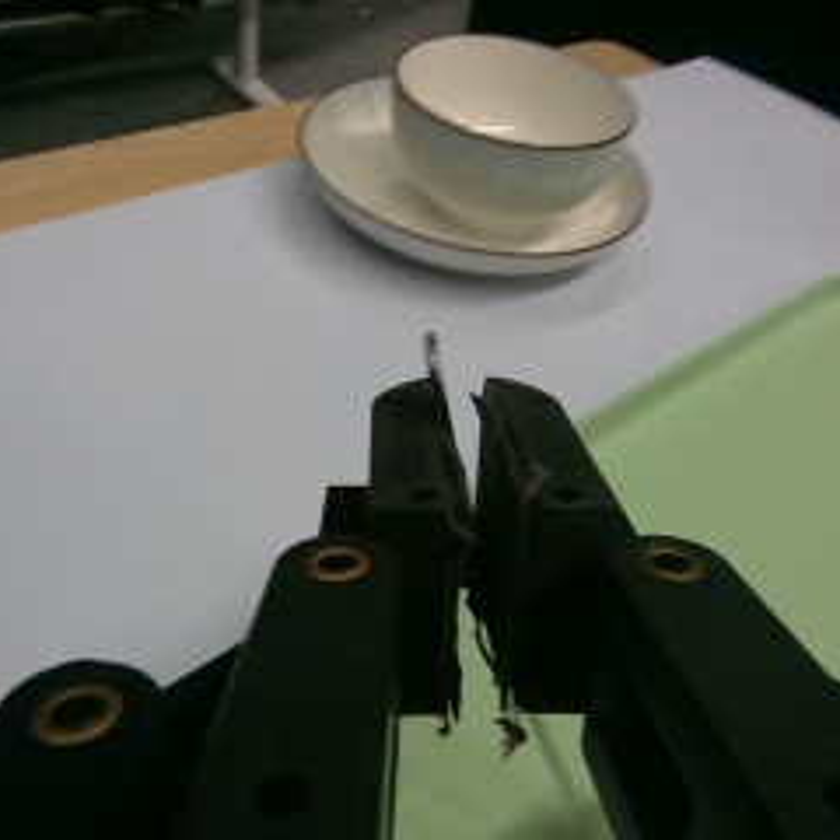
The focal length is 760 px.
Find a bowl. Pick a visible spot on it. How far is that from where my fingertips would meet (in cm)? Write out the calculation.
Where the fingertips would meet: at (453, 471), depth: about 11.4 cm
Bowl: at (516, 120), depth: about 39.7 cm
Ahead = object depth - fingertip depth = 39.7 - 11.4 = 28.3 cm
Right of the fingertips: about 5.7 cm
Down from the fingertips: about -16.5 cm
Straight-line distance = sqrt(ahead^2 + right^2 + down^2) = sqrt(28.3^2 + 5.7^2 + (-16.5)^2) = 33.3 cm
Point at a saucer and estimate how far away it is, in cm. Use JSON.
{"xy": [348, 148], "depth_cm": 41.4}
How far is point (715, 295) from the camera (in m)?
0.39
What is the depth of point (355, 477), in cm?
27.4
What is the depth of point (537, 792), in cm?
20.4
